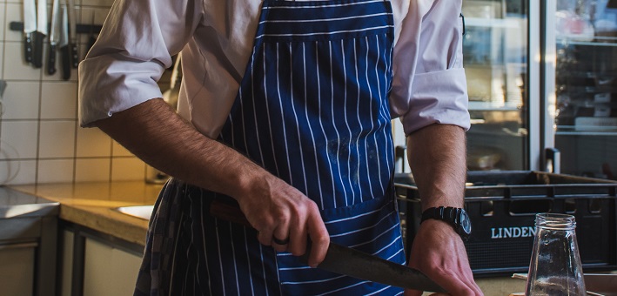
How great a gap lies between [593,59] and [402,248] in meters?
2.17

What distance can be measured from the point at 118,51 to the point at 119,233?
1059 mm

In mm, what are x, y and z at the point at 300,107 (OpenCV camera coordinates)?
(-10, -52, 941)

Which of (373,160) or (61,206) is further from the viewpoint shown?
(61,206)

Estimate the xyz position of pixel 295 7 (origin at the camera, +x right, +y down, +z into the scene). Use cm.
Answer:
(-2, -18, 95)

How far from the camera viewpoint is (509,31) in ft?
9.27

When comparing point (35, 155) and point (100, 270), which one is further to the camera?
point (35, 155)

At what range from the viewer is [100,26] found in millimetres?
2707

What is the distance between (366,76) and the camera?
990 mm

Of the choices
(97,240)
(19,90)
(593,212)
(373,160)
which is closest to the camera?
(373,160)

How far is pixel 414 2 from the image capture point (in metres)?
1.07

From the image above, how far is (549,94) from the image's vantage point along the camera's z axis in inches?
107

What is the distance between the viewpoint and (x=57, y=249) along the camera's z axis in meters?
2.21

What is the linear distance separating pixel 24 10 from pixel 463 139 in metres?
1.97

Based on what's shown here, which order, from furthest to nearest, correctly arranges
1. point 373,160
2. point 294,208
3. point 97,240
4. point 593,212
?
point 97,240 > point 593,212 > point 373,160 > point 294,208

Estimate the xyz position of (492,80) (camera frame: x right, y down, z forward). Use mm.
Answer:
(723, -264, 2863)

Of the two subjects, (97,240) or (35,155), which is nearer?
(97,240)

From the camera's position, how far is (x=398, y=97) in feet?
3.71

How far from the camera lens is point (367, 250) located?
3.28 ft

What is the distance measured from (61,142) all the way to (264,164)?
6.32 feet

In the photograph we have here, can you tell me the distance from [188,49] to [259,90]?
137 millimetres

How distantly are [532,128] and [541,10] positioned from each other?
443mm

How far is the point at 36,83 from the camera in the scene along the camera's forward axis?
2.63 metres
